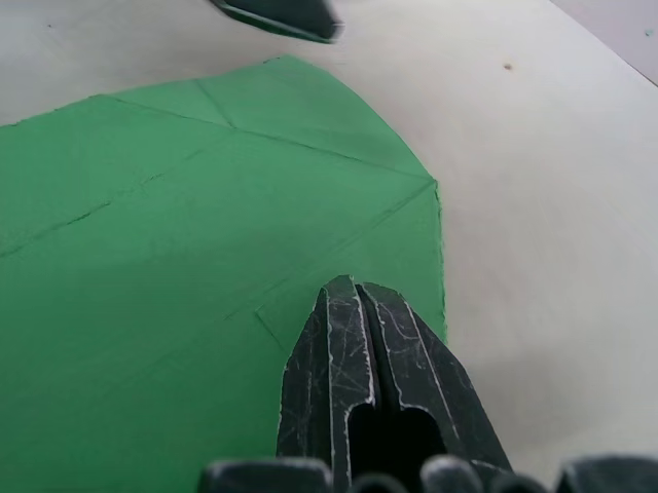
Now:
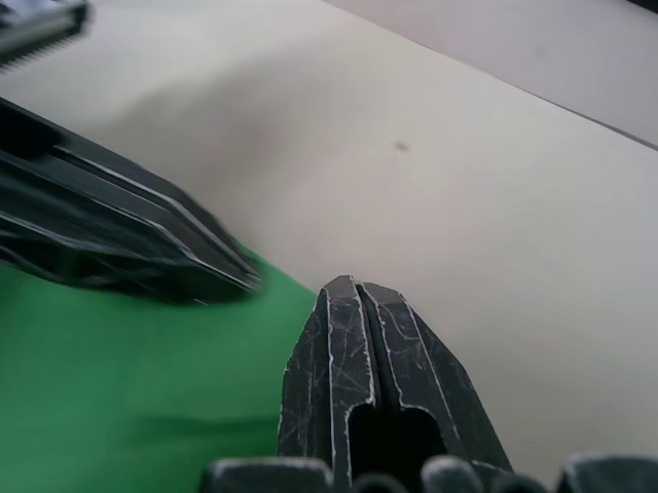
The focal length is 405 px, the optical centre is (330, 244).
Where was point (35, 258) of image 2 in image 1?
moved
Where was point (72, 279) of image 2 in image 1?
moved
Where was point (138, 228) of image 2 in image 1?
moved
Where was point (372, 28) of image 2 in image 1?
out of view
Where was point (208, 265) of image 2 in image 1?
moved
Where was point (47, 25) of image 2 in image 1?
out of view
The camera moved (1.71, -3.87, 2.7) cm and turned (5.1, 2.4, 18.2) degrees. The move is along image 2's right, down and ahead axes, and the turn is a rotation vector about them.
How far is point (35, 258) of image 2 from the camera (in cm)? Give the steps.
Match in image 1: it moved, so can't triangulate
Depth ≈ 8.8 cm
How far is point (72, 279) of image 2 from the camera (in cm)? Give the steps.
Match in image 1: it moved, so can't triangulate
Depth ≈ 9.4 cm
